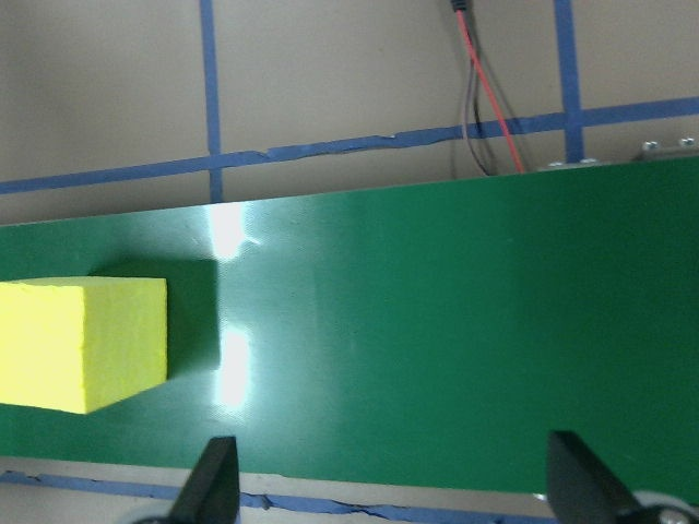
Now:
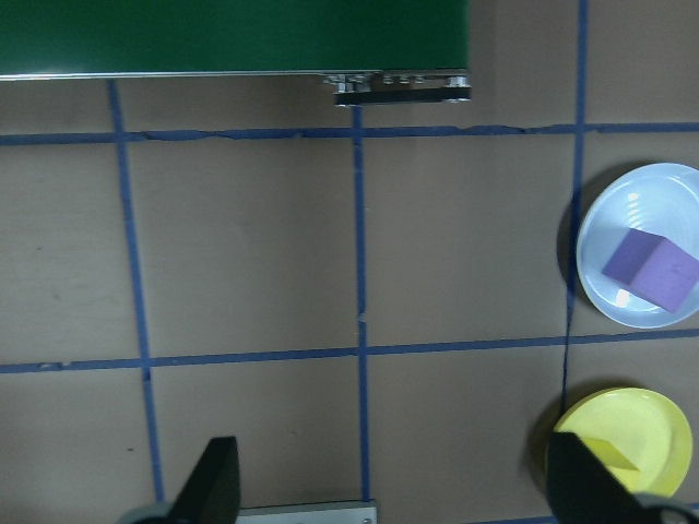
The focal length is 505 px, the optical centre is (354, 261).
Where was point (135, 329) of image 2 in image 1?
out of view
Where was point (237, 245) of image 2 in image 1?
out of view
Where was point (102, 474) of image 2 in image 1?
out of view
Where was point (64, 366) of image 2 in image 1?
out of view
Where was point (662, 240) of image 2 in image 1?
out of view
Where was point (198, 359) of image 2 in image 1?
out of view
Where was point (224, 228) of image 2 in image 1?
out of view
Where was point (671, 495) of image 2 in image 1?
out of view
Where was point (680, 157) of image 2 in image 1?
out of view
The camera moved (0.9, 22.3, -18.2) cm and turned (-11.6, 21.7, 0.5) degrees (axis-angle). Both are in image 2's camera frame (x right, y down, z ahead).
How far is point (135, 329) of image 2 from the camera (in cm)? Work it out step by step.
Match in image 1: out of view, so can't triangulate
Depth ≈ 55.2 cm
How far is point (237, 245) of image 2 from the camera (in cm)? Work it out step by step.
Match in image 1: out of view, so can't triangulate
Depth ≈ 54.2 cm
